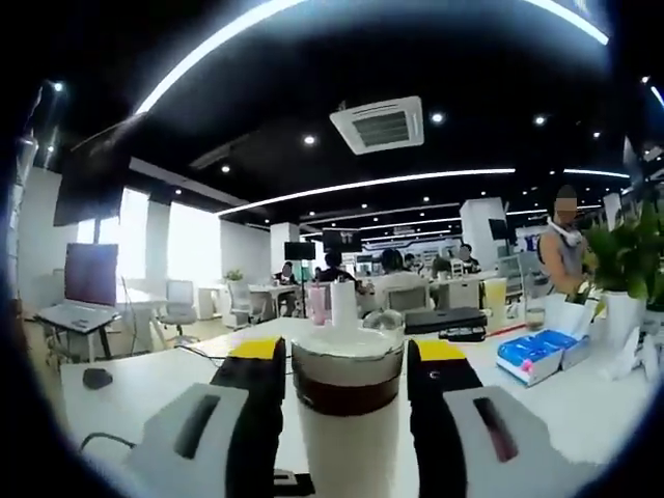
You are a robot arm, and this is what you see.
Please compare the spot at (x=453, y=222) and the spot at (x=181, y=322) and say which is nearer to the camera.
the spot at (x=181, y=322)
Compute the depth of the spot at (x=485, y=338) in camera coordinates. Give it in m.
0.53 m
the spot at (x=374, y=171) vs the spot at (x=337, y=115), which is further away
the spot at (x=374, y=171)
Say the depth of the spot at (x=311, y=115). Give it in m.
2.42 m
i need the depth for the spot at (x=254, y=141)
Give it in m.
2.81 m
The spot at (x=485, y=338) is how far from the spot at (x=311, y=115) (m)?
2.81 m
